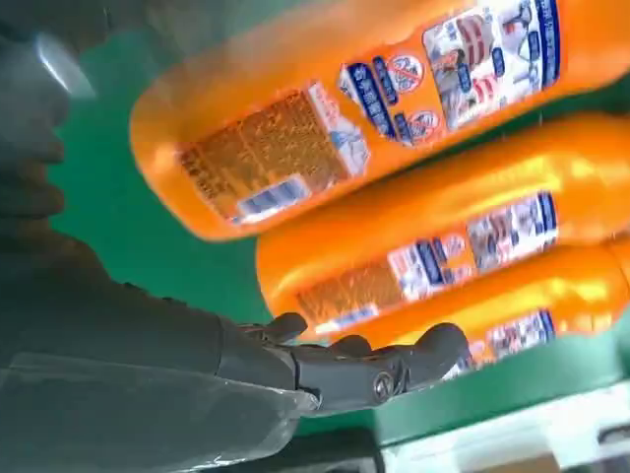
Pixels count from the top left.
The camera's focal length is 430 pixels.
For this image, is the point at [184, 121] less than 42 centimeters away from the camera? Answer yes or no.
yes
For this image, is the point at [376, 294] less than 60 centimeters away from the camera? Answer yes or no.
yes
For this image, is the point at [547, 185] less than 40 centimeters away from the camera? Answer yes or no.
yes
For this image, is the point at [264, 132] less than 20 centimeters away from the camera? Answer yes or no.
yes
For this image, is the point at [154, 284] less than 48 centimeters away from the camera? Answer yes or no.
yes
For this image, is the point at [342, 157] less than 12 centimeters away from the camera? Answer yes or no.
no
